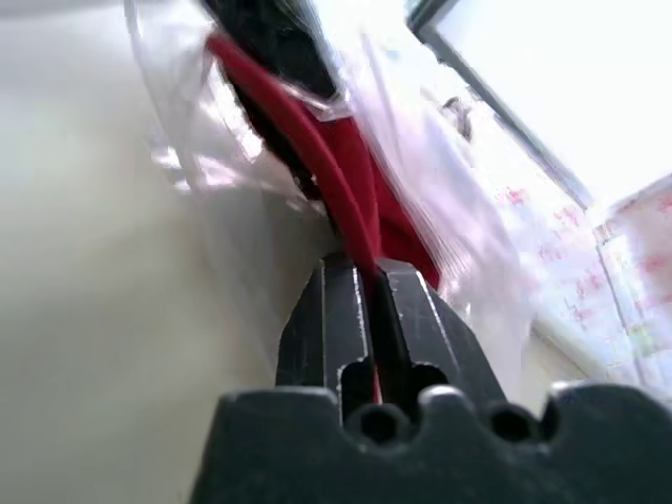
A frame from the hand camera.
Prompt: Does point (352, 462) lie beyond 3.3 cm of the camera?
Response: Yes.

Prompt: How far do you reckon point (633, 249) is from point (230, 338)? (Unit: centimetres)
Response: It's about 48.0 cm.

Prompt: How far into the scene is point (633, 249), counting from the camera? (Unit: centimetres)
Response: The depth is 46.6 cm.

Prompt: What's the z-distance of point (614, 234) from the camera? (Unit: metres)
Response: It's roughly 0.476 m from the lens.

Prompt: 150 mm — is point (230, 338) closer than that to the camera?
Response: No.

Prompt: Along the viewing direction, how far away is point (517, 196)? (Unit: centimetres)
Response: It's about 41.1 cm away.

